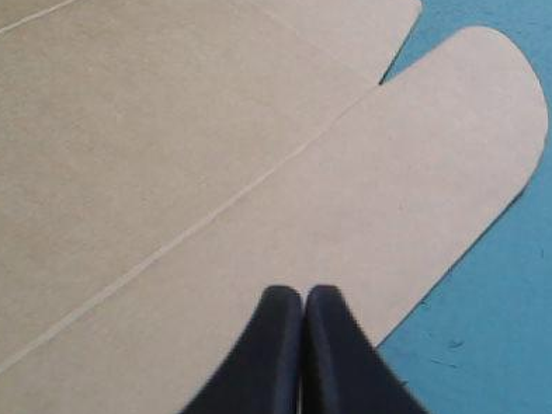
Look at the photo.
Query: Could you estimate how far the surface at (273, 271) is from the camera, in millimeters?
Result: approx. 318mm
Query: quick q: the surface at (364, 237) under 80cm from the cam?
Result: yes
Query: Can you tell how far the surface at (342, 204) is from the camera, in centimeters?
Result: approx. 35cm
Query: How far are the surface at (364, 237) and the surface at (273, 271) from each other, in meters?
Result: approx. 0.05m
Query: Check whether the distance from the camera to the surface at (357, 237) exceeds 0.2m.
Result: yes
